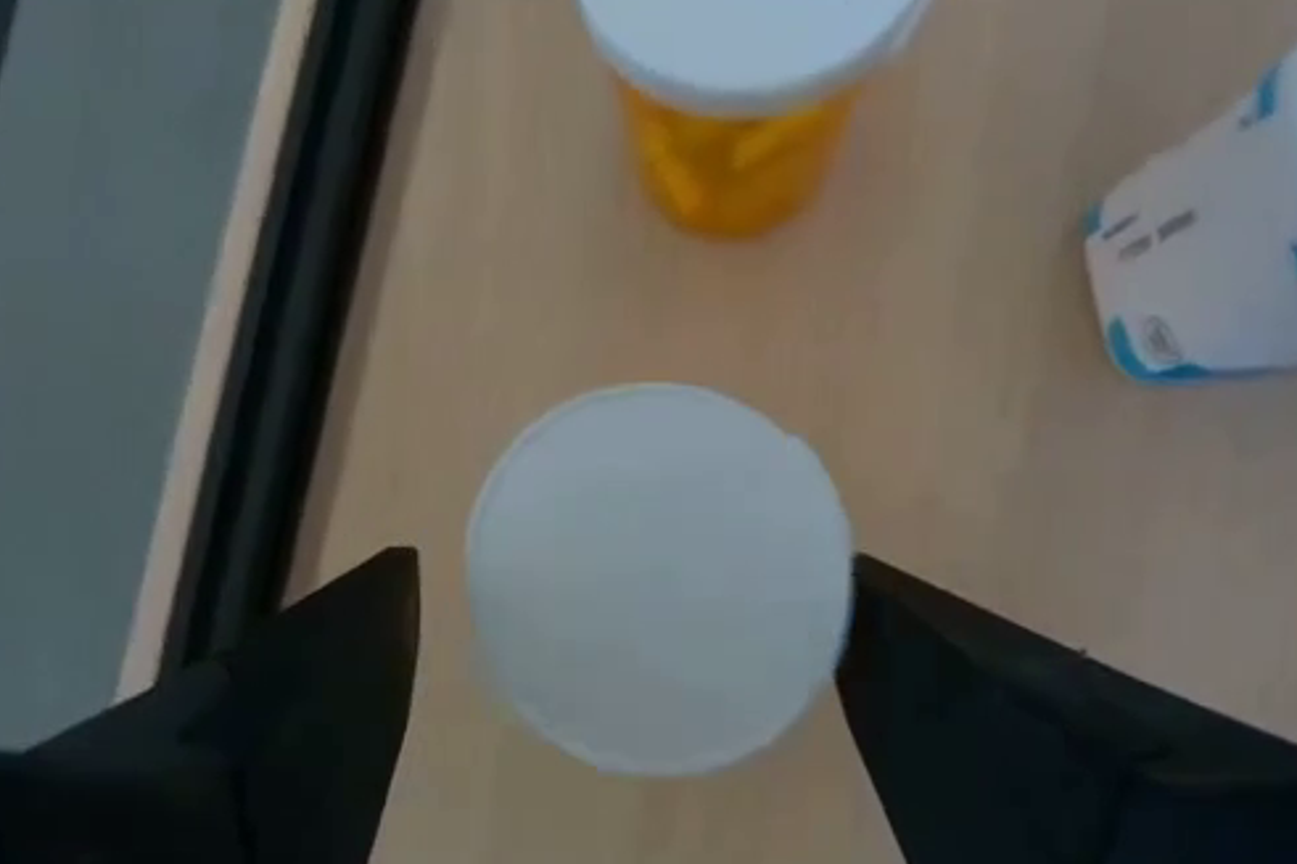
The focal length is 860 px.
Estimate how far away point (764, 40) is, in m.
0.100
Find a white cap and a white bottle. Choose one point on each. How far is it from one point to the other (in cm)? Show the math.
White cap: pixel (656, 532), depth ~ 9.2 cm
White bottle: pixel (1245, 236), depth ~ 11.1 cm
Offset in the image plane ~ 8.7 cm
Depth offset = 11.1 - 9.2 = 1.9 cm
Straight-line distance = sqrt(offset in the image plane**2 + depth offset**2) = sqrt(8.7**2 + 1.9**2) = 8.9 cm
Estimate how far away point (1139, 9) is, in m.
0.156
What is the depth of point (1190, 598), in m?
0.148
